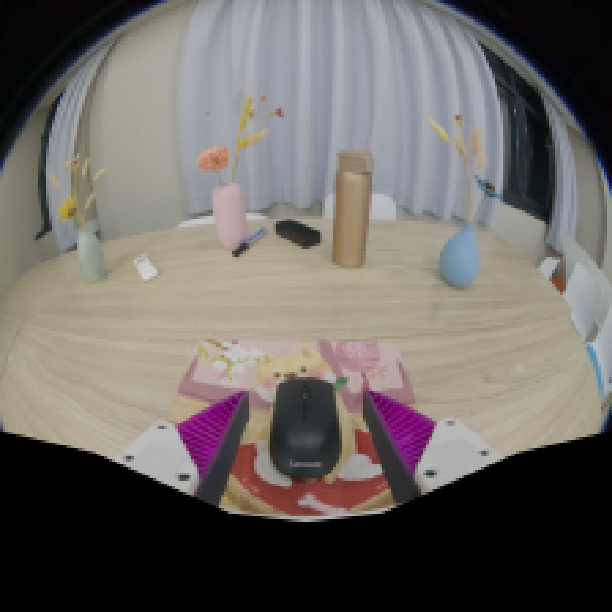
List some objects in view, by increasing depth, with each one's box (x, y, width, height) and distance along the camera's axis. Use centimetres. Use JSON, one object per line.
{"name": "black computer mouse", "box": [270, 377, 72, 101], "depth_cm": 17.0}
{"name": "pink cartoon mouse pad", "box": [169, 339, 246, 177], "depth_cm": 25.4}
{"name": "gold tumbler bottle", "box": [333, 150, 41, 118], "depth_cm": 33.0}
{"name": "blue vase", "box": [440, 224, 41, 63], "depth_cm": 35.7}
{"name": "pink vase", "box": [213, 183, 33, 68], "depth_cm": 43.7}
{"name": "small white box", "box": [134, 254, 24, 27], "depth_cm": 45.7}
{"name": "black case", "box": [276, 219, 44, 30], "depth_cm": 50.3}
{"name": "white chair", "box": [322, 191, 74, 30], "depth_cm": 101.4}

